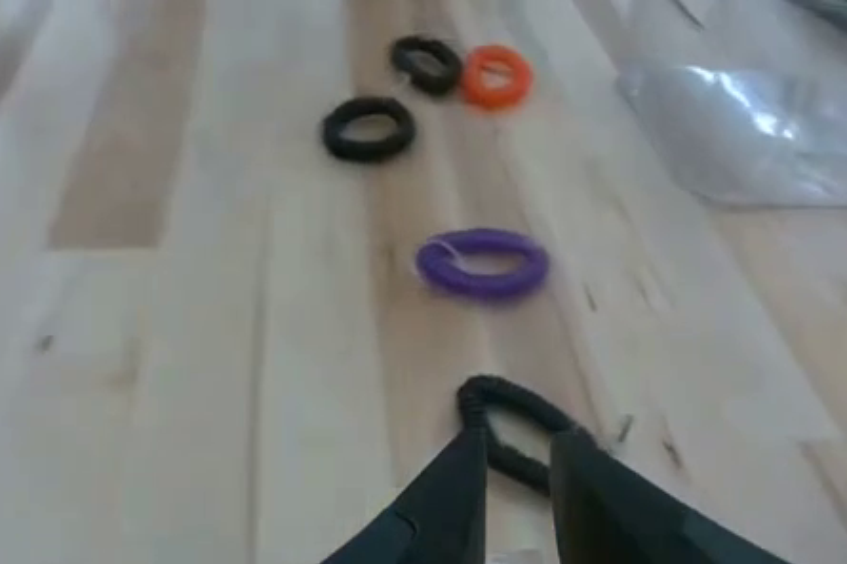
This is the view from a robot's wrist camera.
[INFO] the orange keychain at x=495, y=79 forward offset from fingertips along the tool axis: 31.5 centimetres.
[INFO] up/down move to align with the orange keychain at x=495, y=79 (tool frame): Up by 7.7 centimetres.
